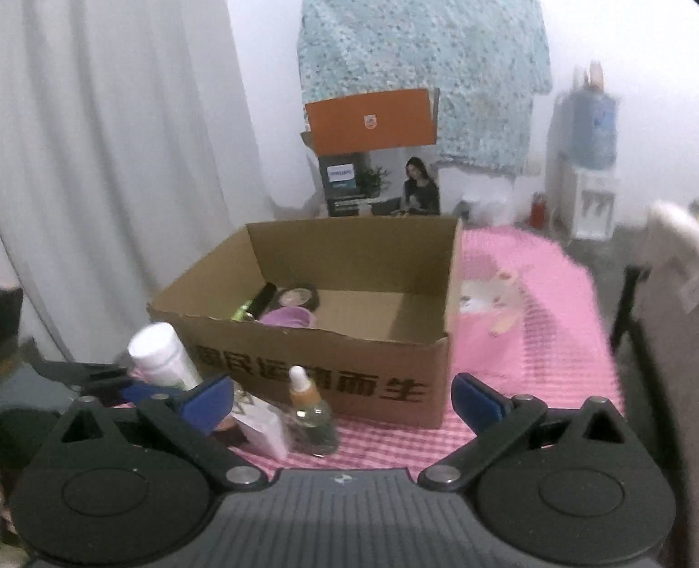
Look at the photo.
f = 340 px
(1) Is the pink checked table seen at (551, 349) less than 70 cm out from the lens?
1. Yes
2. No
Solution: 1. Yes
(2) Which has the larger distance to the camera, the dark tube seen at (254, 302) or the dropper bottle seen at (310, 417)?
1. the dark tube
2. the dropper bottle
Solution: 1. the dark tube
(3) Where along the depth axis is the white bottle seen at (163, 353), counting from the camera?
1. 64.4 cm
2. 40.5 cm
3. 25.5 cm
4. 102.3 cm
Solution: 3. 25.5 cm
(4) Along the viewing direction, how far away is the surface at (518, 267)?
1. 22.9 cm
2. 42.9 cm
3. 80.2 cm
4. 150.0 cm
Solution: 2. 42.9 cm
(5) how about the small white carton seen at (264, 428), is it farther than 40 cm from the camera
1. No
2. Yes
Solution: 1. No
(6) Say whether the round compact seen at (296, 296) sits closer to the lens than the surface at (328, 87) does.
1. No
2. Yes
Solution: 2. Yes
